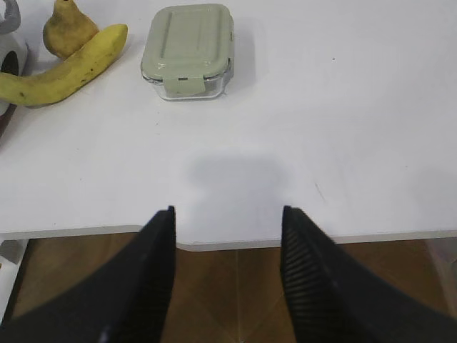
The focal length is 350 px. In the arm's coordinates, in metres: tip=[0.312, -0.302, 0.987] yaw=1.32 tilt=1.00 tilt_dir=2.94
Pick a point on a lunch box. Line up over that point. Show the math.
Lunch box: at (190, 48)
Going straight down, the gripper lands at: (241, 320)
Error right in the picture ≈ -0.047 m
Error up in the picture ≈ 0.276 m
Picture right, in the arm's axes = (cos(yaw), sin(yaw)) = (cos(1.32), sin(1.32)) = (0.248, 0.969)
Picture up, in the arm's axes = (-sin(yaw), cos(yaw)) = (-0.969, 0.248)
Move = error right × picture right + error up × picture up = -0.047 × (0.248, 0.969) + 0.276 × (-0.969, 0.248) = (-0.279, 0.023) m
Goal = tip + move = (0.312, -0.302) + (-0.279, 0.023) = (0.033, -0.279) m
Distance to move = √((-0.279)² + 0.023²) = 0.280 m
Lined up before the move (within 0.02 m)? 0.280 ≥ 0.02, so no
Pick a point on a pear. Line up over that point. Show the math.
Pear: at (66, 30)
Going straight down, the gripper lands at: (241, 320)
Error right in the picture ≈ -0.215 m
Error up in the picture ≈ 0.351 m
Picture right, in the arm's axes = (cos(yaw), sin(yaw)) = (cos(1.32), sin(1.32)) = (0.248, 0.969)
Picture up, in the arm's axes = (-sin(yaw), cos(yaw)) = (-0.969, 0.248)
Move = error right × picture right + error up × picture up = -0.215 × (0.248, 0.969) + 0.351 × (-0.969, 0.248) = (-0.393, -0.121) m
Goal = tip + move = (0.312, -0.302) + (-0.393, -0.121) = (-0.081, -0.423) m
Distance to move = √((-0.393)² + (-0.121)²) = 0.411 m
Lined up before the move (within 0.02 m)? 0.411 ≥ 0.02, so no
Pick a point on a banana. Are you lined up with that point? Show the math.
Banana: at (64, 71)
Going straight down, the gripper lands at: (241, 320)
Error right in the picture ≈ -0.209 m
Error up in the picture ≈ 0.287 m
Picture right, in the arm's axes = (cos(yaw), sin(yaw)) = (cos(1.32), sin(1.32)) = (0.248, 0.969)
Picture up, in the arm's axes = (-sin(yaw), cos(yaw)) = (-0.969, 0.248)
Move = error right × picture right + error up × picture up = -0.209 × (0.248, 0.969) + 0.287 × (-0.969, 0.248) = (-0.330, -0.131) m
Goal = tip + move = (0.312, -0.302) + (-0.330, -0.131) = (-0.018, -0.433) m
Distance to move = √((-0.330)² + (-0.131)²) = 0.355 m
Lined up (within 0.02 m)? 0.355 ≥ 0.02, so no
